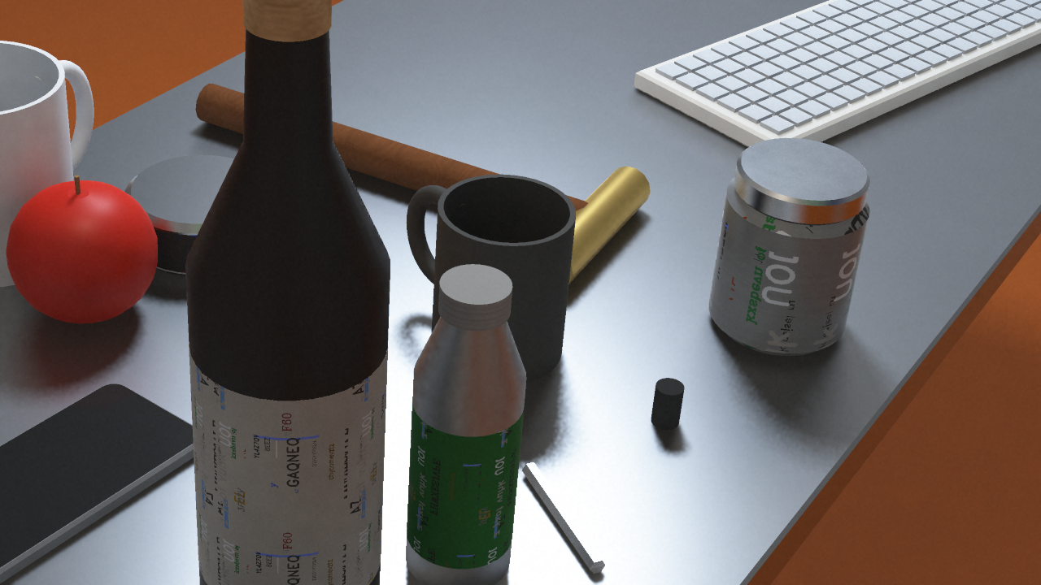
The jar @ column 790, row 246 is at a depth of 89.7 cm.
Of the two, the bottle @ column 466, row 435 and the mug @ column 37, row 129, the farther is the mug.
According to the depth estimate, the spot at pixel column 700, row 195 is 108.1 cm from the camera.
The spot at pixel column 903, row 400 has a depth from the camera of 94.3 cm.
